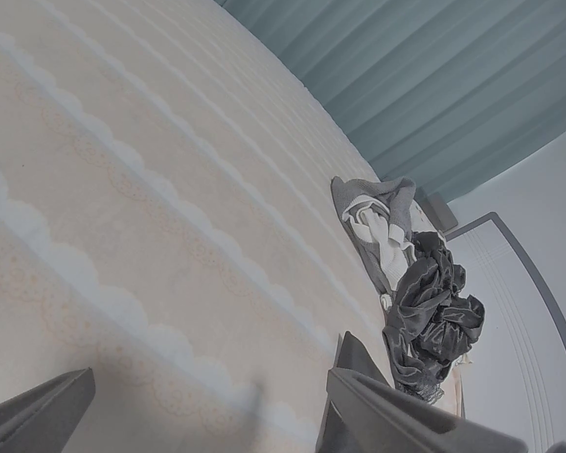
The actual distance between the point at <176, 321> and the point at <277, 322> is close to 7.7 cm.
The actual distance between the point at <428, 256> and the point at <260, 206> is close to 31.9 cm.
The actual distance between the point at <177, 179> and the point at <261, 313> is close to 10.4 cm.
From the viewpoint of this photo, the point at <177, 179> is 15.5 cm away.
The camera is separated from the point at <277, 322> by 16.6 cm.
